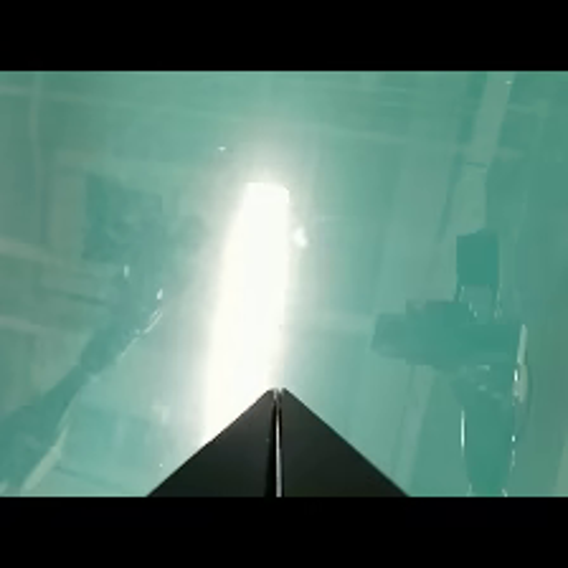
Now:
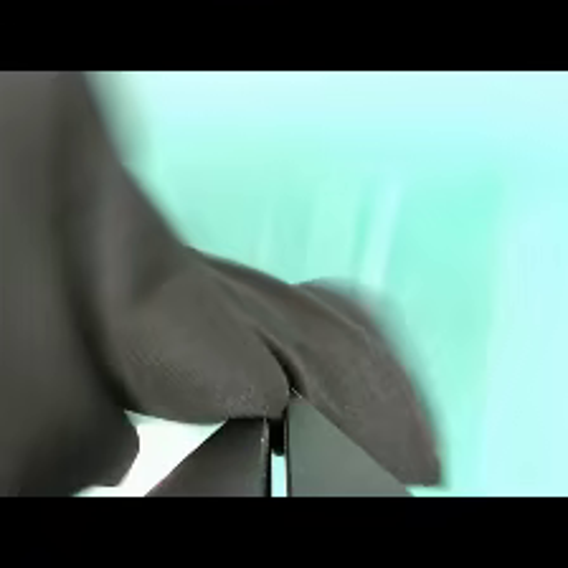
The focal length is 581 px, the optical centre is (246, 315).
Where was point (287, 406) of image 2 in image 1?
on the gripper
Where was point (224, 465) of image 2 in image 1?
on the gripper
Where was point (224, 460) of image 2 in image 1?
on the gripper
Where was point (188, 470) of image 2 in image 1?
on the gripper
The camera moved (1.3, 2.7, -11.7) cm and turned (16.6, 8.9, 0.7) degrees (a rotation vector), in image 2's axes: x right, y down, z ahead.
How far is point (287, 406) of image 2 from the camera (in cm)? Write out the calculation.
Match in image 1: it moves with the camera, so can't triangulate
Depth ≈ 15.3 cm
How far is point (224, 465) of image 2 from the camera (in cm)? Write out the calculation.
Match in image 1: it moves with the camera, so can't triangulate
Depth ≈ 11.8 cm
